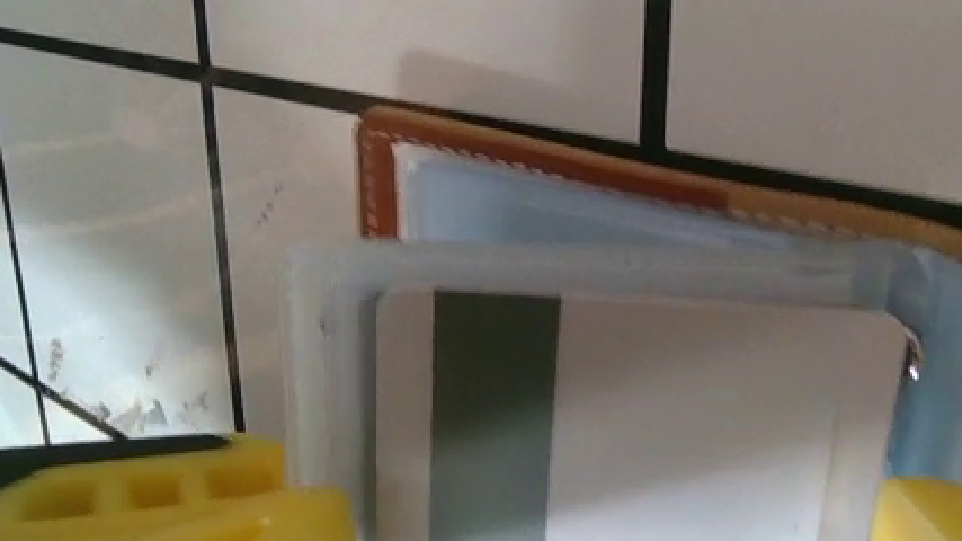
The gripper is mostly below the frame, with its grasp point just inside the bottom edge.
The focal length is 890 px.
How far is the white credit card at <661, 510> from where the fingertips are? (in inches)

0.3

